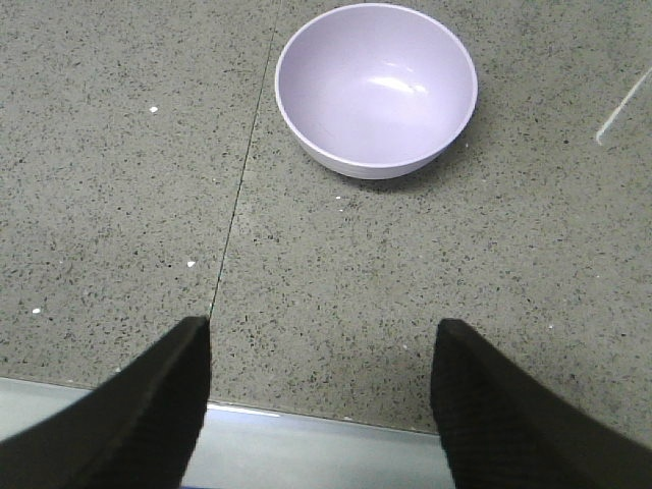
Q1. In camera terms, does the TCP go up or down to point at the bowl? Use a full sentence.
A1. To line up on the bowl, the camera view shows the gripper should go up.

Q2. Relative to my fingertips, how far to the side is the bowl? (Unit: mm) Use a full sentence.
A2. Compared with the fingertips, the bowl sits off to the side by 42 mm right.

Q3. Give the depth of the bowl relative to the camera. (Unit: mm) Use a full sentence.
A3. In this image, the depth of the bowl is roughly 383 mm.

